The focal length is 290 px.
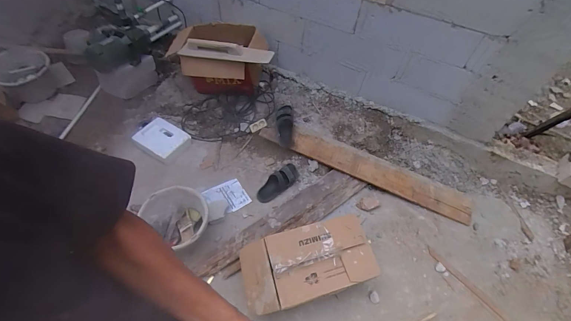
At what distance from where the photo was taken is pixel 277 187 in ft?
5.094

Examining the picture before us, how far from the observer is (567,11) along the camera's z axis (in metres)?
1.080

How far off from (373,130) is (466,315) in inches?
40.35

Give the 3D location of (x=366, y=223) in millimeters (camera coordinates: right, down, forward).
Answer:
(423, 326, 1494)

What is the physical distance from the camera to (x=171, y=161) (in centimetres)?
162.6

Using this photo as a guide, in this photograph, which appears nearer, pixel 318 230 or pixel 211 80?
pixel 318 230

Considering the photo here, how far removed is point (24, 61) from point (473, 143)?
2.690 meters

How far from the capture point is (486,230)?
149.0 cm

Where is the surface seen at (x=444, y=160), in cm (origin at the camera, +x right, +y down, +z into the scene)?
(97.2, -0.1, 173.1)

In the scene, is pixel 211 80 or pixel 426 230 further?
pixel 211 80

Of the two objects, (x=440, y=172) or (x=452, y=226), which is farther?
(x=440, y=172)

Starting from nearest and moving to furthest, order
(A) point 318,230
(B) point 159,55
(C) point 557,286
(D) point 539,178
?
1. (A) point 318,230
2. (C) point 557,286
3. (D) point 539,178
4. (B) point 159,55

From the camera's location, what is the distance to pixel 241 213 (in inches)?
58.48

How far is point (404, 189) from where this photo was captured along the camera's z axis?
157.8 cm

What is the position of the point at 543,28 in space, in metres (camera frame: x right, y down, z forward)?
(1.078, -0.552, 1.153)

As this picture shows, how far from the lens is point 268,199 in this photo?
151.6 centimetres

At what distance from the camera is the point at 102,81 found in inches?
70.12

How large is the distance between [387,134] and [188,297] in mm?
1573

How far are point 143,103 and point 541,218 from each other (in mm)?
2419

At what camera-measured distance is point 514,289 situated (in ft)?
4.380

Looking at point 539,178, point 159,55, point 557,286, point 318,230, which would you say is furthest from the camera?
point 159,55

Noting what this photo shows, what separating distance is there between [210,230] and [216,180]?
0.282m

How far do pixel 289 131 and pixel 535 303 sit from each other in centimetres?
142.1
